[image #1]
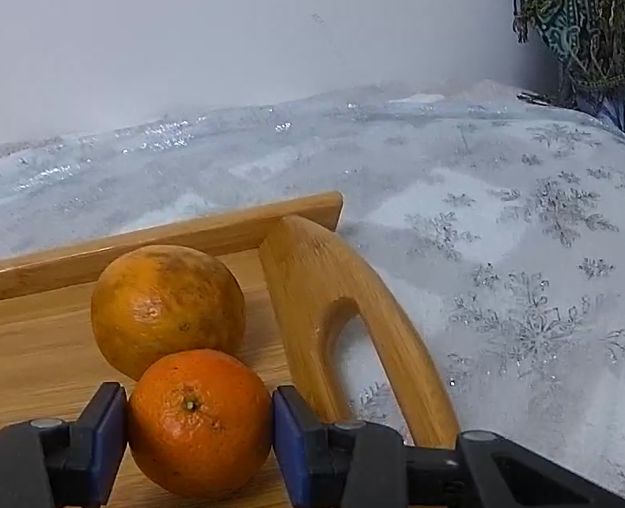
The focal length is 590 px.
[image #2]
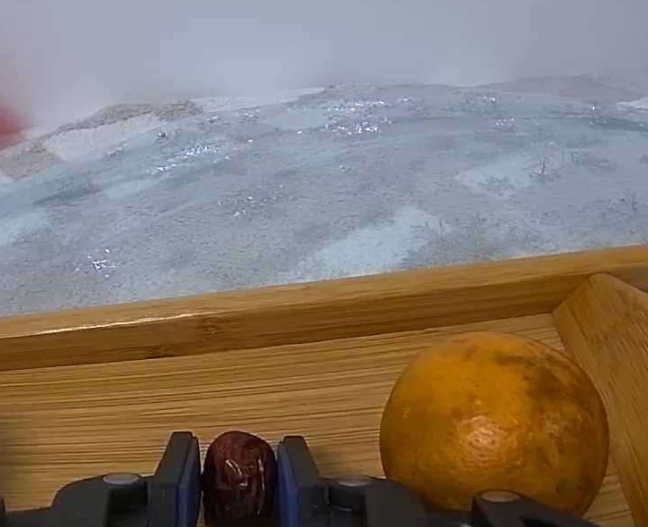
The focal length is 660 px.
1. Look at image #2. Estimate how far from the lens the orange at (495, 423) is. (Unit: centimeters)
approximately 12.8 centimeters
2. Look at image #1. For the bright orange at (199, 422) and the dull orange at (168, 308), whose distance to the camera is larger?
the dull orange
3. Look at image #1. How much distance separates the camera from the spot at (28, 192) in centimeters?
approximately 41.2 centimeters
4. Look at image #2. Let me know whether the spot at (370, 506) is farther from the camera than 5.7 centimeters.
yes
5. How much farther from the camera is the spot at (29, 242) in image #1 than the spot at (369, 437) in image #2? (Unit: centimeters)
15.5 centimeters
